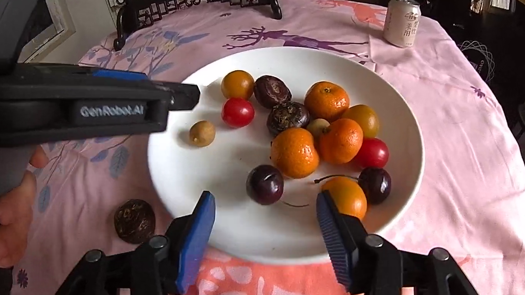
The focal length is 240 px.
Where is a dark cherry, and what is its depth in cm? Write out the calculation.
Pixel: (265, 181)
Opposite edges: (264, 164), (264, 204)
Span in the image = 204 - 164 = 40 px
True span ≈ 2.9 cm
Depth = focal length * true span / span in the image = 240 * 2.9 / 40 = 17.4 cm
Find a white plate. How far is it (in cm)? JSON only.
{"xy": [278, 233], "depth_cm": 16.4}
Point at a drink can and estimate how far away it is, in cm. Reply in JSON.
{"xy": [404, 12], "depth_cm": 31.9}
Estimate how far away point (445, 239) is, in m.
0.146
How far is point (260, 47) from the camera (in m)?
0.357
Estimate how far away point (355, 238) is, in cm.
8.1
